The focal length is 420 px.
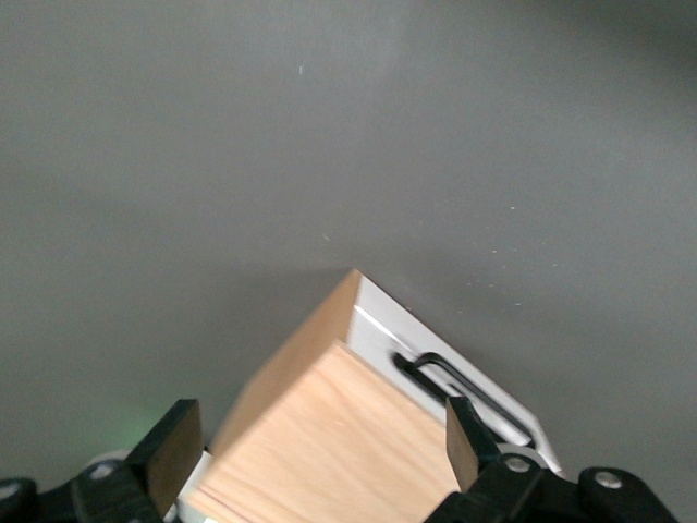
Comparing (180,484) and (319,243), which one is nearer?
(180,484)

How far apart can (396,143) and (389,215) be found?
8.7cm

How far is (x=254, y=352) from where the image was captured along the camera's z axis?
607mm

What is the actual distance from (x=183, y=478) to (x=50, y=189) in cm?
57.1

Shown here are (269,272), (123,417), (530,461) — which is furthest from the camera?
(123,417)

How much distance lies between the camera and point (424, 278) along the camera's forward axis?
0.551m

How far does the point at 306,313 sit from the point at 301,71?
1.000 feet

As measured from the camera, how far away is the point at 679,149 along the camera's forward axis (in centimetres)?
47.8

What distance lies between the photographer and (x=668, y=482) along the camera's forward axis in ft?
2.014

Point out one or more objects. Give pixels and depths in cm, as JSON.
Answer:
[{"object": "handle", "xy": [463, 384], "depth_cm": 42.7}]

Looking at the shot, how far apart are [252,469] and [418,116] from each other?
421 mm

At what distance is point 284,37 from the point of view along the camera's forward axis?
478mm

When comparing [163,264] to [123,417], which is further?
[123,417]

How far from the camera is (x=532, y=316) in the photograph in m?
0.554

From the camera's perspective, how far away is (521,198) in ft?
1.673

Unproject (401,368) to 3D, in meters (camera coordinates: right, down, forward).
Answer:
(0.048, 0.099, 0.406)

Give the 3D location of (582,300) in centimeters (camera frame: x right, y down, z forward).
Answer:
(29.7, 4.4, 54.2)

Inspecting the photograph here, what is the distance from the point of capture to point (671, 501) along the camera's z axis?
2.045 feet
